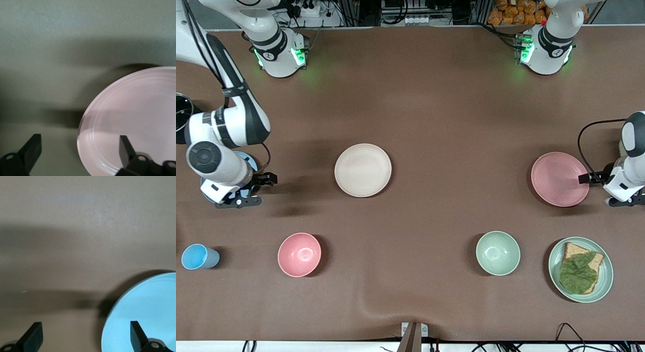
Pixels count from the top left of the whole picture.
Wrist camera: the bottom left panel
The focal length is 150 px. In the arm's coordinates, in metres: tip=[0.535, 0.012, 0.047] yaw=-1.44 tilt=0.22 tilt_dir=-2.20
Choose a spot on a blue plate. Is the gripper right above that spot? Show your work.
Blue plate: at (165, 314)
Going straight down, the gripper lands at: (83, 301)
Gap right in the picture ≈ 0.132 m
Gap up in the picture ≈ -0.034 m
Picture right, in the arm's axes = (cos(yaw), sin(yaw)) = (cos(-1.44), sin(-1.44)) = (0.130, -0.991)
Picture up, in the arm's axes = (-sin(yaw), cos(yaw)) = (0.991, 0.130)
Move = gap right * picture right + gap up * picture up = 0.132 * (0.130, -0.991) + (-0.034) * (0.991, 0.130) = (-0.017, -0.135) m
Goal = tip + move = (0.535, 0.012) + (-0.017, -0.135) = (0.518, -0.123) m
Distance to move = sqrt((-0.017)^2 + (-0.135)^2) = 0.136 m
Lined up (within 0.02 m)? 0.136 >= 0.02, so no
